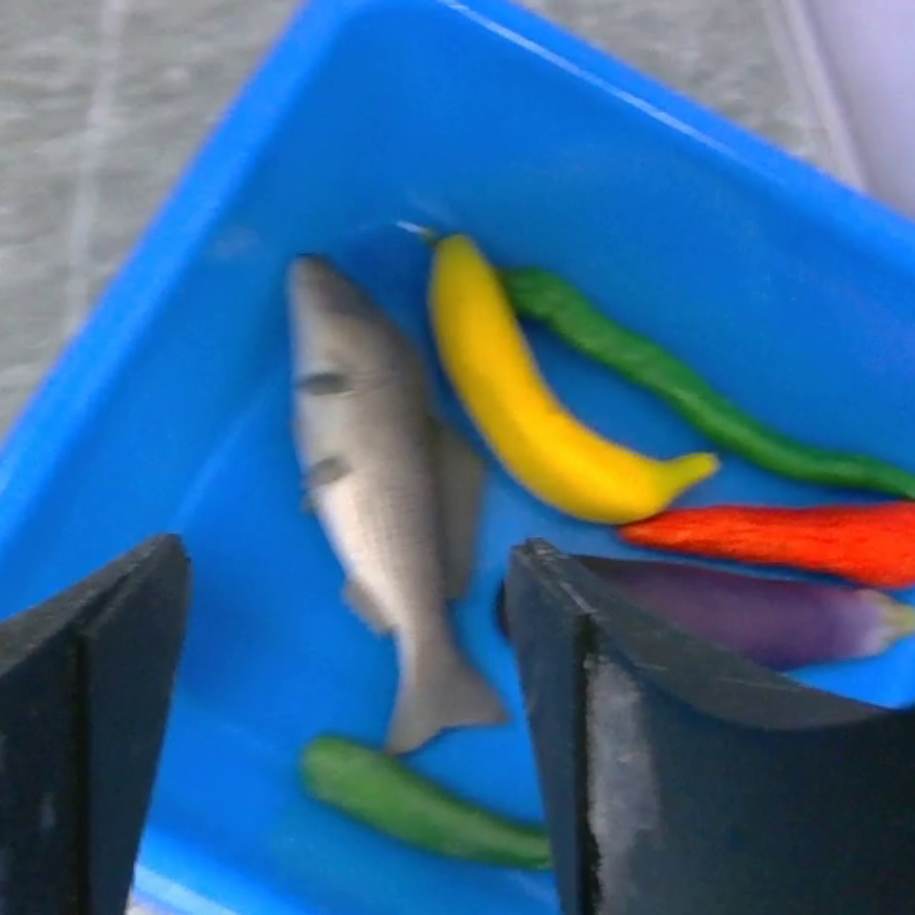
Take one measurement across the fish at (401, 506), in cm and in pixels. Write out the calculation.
True size ≈ 20.3 cm
Edge pixels: (326, 260), (469, 724)
Apparent size = √((469 − 326)² + (724 − 260)²) = 486 px
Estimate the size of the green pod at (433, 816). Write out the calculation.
True size ≈ 10.5 cm
Edge pixels: (304, 753), (538, 868)
Apparent size = √((538 − 304)² + (868 − 753)²) = 261 px
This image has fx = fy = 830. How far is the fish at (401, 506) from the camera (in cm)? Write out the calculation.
Depth = focal length × true size ÷ apparent size = 830 × 20.3 ÷ 486 = 34.7 cm
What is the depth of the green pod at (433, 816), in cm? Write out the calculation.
Depth = focal length × true size ÷ apparent size = 830 × 10.5 ÷ 261 = 33.4 cm
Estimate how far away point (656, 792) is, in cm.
7.2
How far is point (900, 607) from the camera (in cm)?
37.1
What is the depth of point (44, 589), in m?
0.274
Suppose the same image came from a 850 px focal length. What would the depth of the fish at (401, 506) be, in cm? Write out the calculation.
Depth = focal length × true size ÷ apparent size = 850 × 20.3 ÷ 486 = 35.5 cm
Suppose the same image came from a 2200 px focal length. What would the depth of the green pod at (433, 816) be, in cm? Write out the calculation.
Depth = focal length × true size ÷ apparent size = 2200 × 10.5 ÷ 261 = 88.5 cm
